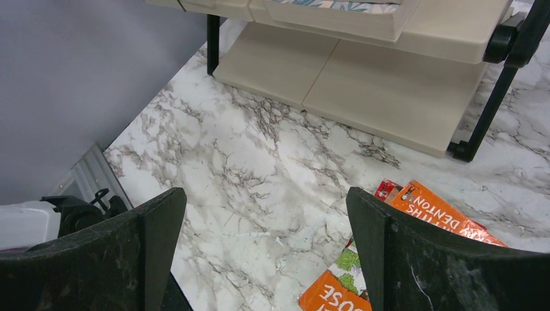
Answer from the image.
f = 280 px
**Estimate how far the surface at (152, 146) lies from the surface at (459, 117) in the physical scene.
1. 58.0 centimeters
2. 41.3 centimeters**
1

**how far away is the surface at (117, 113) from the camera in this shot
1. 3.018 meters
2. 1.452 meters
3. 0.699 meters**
3

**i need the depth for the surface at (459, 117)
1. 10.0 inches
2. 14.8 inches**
2

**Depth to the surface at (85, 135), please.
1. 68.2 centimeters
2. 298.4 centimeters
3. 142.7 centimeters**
1

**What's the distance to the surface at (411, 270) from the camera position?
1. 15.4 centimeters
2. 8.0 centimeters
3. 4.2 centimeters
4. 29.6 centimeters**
2

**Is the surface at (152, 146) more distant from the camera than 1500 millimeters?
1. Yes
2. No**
2

